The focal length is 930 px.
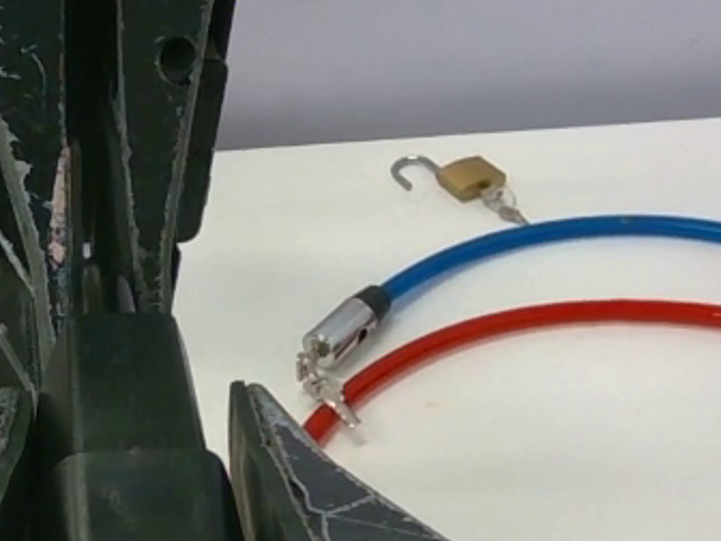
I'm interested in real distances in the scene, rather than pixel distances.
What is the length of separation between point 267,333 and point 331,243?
0.324 ft

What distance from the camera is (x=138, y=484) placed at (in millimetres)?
105

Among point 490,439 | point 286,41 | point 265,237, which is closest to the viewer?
point 490,439

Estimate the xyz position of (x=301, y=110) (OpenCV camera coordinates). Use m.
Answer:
(-0.051, -0.130, 0.769)

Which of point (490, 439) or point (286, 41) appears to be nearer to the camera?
point (490, 439)

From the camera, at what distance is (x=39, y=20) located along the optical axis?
0.160 metres

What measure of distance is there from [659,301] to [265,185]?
0.278 metres

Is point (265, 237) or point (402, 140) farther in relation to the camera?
point (402, 140)

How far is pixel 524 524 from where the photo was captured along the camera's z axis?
18.32 inches

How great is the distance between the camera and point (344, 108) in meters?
0.770

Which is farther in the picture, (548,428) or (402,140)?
(402,140)

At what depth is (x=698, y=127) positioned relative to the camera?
743 millimetres

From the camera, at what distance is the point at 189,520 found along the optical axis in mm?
103

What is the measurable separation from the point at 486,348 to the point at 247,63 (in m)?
0.317

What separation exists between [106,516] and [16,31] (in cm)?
9.7

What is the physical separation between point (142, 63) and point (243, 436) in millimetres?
78

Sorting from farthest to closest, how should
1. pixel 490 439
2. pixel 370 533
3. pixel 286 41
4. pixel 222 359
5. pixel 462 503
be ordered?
pixel 286 41 → pixel 222 359 → pixel 490 439 → pixel 462 503 → pixel 370 533

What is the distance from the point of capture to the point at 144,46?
0.169 m

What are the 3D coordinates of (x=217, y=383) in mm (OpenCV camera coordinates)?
(-84, 66, 536)

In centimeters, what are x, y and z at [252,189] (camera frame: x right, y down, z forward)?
(-8.3, -6.0, 69.5)

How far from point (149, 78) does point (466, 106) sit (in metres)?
0.626

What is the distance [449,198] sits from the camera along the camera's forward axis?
68.1 centimetres

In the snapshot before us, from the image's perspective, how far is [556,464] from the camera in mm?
494
